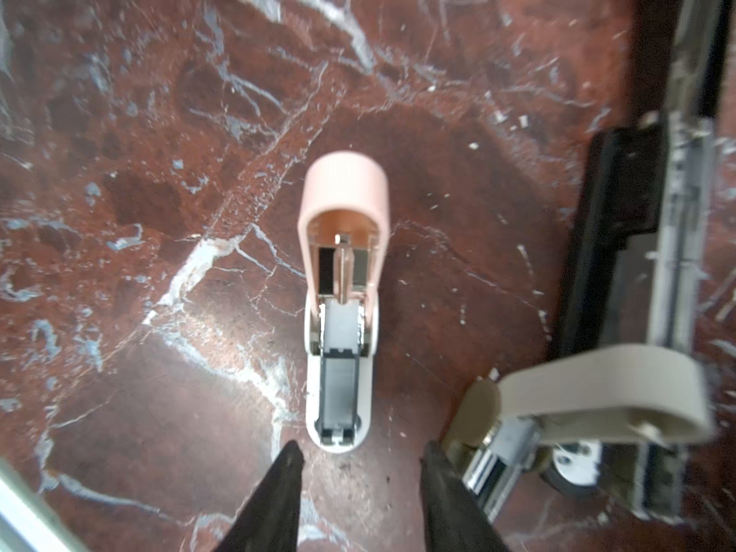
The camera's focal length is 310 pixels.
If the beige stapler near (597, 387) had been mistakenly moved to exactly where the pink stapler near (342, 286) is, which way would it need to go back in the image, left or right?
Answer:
right
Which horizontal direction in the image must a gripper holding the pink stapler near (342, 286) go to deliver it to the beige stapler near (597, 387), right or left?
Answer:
right
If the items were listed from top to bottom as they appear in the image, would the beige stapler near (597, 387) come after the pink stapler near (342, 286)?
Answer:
yes
